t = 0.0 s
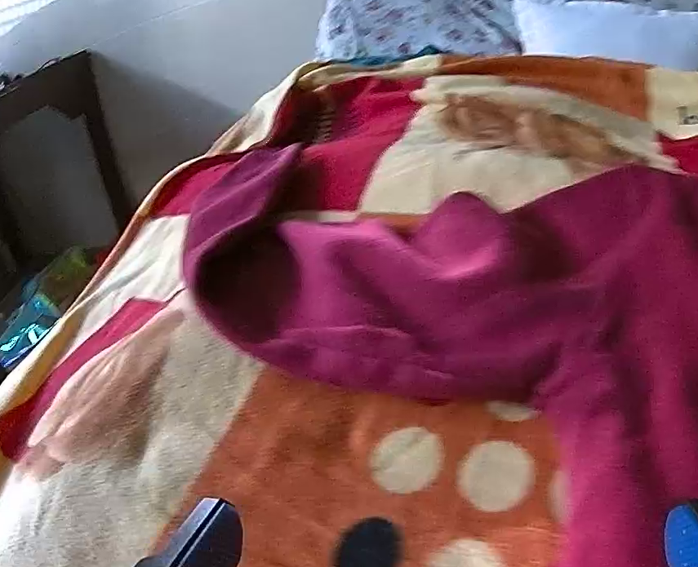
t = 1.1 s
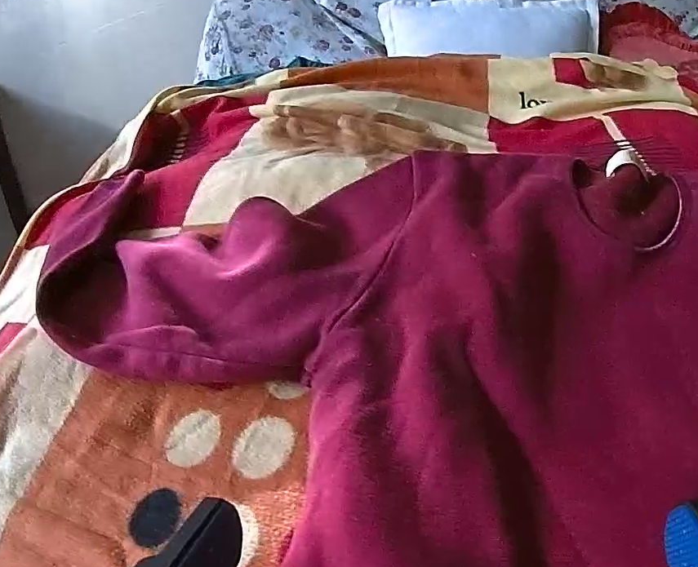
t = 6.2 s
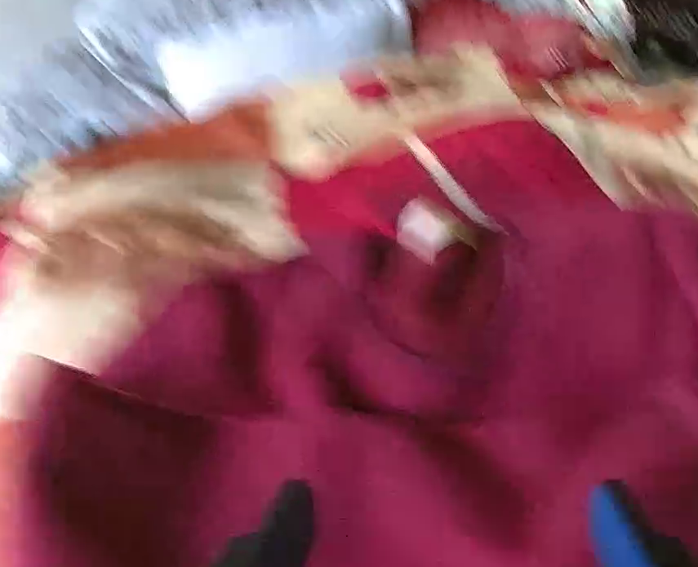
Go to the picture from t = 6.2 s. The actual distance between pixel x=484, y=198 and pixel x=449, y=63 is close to 275 mm.
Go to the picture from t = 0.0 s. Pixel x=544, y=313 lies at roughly 227 mm from the camera.
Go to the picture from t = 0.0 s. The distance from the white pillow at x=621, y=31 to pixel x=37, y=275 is 2051 mm.
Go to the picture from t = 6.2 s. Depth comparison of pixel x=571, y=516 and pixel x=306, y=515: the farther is pixel x=571, y=516.
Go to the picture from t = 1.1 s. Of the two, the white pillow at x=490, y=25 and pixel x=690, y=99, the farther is the white pillow at x=490, y=25.
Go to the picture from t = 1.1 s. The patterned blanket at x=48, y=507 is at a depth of 210 mm.
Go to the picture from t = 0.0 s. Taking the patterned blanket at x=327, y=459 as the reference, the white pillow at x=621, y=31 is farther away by 466 mm.
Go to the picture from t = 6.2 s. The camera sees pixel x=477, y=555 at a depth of 151 mm.
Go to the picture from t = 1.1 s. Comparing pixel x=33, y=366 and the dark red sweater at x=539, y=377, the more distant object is pixel x=33, y=366.
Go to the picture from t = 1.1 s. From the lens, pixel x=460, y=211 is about 294 mm away.
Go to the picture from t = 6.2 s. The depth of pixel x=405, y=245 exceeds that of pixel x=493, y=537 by 108 mm.
